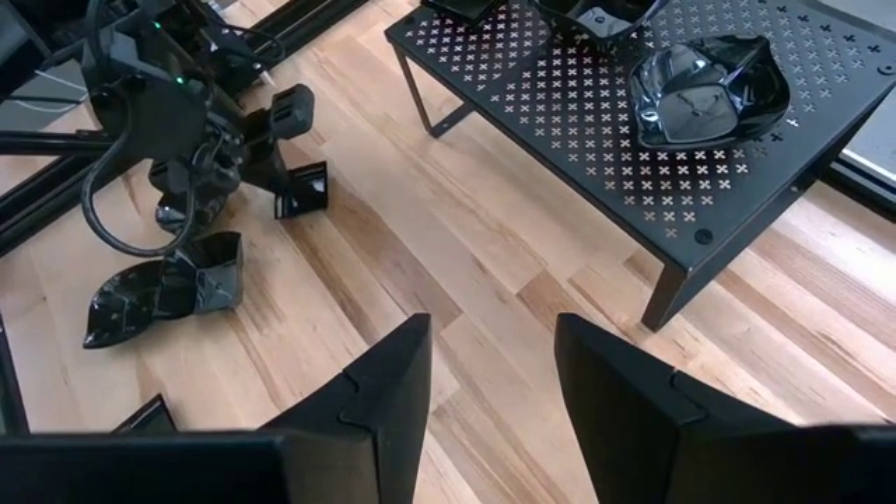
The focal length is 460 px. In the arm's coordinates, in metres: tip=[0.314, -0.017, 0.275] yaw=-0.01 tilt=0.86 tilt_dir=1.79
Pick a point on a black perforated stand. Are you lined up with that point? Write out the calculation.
Black perforated stand: at (695, 202)
Spot straight below the gripper: (562, 435)
Gap right in the image ≈ 0.098 m
Gap up in the image ≈ 0.119 m
Image right, in the arm's axes = (cos(yaw), sin(yaw)) = (cos(-0.01), sin(-0.01)) = (1.000, -0.010)
Image up, in the arm's axes = (-sin(yaw), cos(yaw)) = (0.010, 1.000)
Move = gap right × image right + gap up × image up = 0.098 × (1.000, -0.010) + 0.119 × (0.010, 1.000) = (0.099, 0.118) m
New position = tip + move = (0.314, -0.017) + (0.099, 0.118) = (0.413, 0.101) m
Length of the move = √(0.099² + 0.118²) = 0.154 m
Lined up (within 0.02 m)? 0.154 ≥ 0.02, so no
